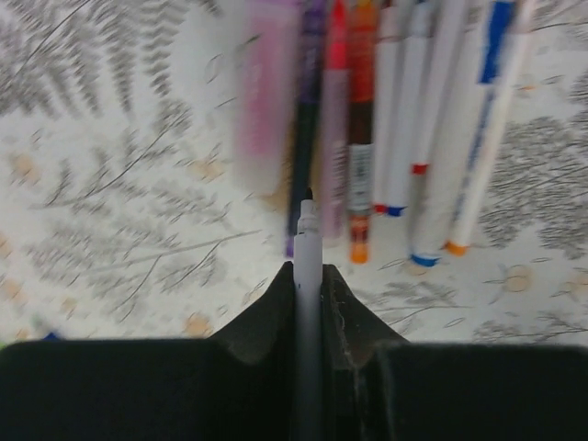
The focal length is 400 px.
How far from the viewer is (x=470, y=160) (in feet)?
0.53

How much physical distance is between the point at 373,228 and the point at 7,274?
23.7cm

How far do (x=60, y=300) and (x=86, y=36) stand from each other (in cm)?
16.5

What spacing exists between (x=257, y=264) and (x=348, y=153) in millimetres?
80

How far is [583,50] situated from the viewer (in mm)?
144

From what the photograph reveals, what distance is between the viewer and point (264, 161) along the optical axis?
182mm

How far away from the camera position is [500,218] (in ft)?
0.57

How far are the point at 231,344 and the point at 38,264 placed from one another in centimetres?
23.0

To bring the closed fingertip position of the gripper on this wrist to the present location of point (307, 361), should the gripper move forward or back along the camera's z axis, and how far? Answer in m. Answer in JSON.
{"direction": "back", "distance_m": 0.043}

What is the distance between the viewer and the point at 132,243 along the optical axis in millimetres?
229

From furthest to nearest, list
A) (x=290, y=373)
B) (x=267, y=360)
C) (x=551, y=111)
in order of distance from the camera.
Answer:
(x=551, y=111), (x=290, y=373), (x=267, y=360)

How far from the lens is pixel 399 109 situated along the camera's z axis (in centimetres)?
16.3

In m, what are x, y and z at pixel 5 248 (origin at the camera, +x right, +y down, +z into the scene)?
(-0.180, 0.018, 0.254)

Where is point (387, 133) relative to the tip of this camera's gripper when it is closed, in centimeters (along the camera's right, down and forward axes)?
(3.3, -5.6, 1.7)

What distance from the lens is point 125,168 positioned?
0.21 m

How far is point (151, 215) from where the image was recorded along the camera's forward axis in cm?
21.9

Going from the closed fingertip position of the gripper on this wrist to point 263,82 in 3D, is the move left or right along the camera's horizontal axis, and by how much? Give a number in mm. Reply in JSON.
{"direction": "left", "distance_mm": 19}

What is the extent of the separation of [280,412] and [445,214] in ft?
0.40

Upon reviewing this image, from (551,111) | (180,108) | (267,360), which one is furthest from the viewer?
(180,108)

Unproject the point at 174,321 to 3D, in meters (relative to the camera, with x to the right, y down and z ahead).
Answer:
(-0.073, 0.062, 0.245)

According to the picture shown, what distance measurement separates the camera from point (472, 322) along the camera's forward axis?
0.653 ft

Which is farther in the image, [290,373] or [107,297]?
[107,297]

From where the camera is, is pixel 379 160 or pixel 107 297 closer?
pixel 379 160

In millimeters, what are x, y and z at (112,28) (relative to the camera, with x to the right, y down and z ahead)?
(-82, -87, 183)

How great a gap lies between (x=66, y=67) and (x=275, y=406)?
7.73 inches

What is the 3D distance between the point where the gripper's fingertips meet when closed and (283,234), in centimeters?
5.8

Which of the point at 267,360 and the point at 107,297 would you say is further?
the point at 107,297
